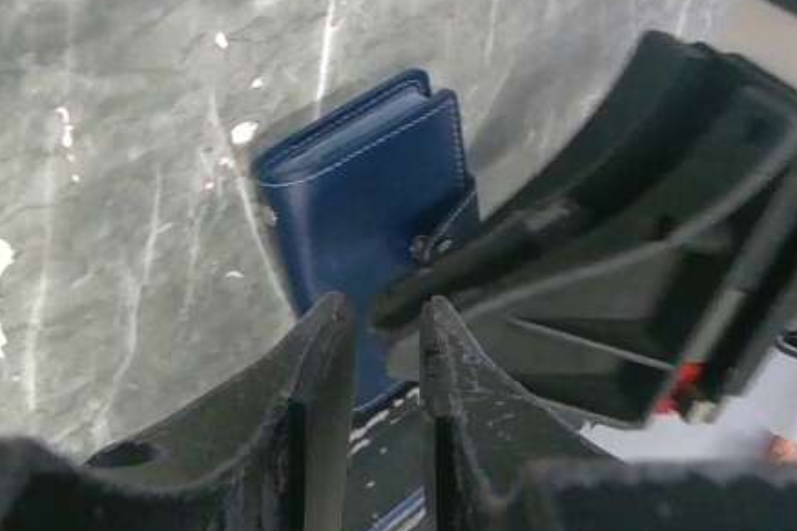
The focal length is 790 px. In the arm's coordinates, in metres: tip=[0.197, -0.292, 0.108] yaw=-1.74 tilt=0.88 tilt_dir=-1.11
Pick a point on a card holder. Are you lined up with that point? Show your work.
Card holder: at (369, 192)
Where the gripper would land if lowered vertically: (138, 165)
Error right in the picture ≈ 0.074 m
Error up in the picture ≈ -0.026 m
Picture right, in the arm's axes = (cos(yaw), sin(yaw)) = (cos(-1.74), sin(-1.74)) = (-0.168, -0.986)
Picture up, in the arm's axes = (-sin(yaw), cos(yaw)) = (0.986, -0.168)
Move = error right × picture right + error up × picture up = 0.074 × (-0.168, -0.986) + (-0.026) × (0.986, -0.168) = (-0.038, -0.069) m
Target = tip + move = (0.197, -0.292) + (-0.038, -0.069) = (0.159, -0.361) m
Length of the move = √((-0.038)² + (-0.069)²) = 0.079 m
Lined up (within 0.02 m)? 0.079 ≥ 0.02, so no
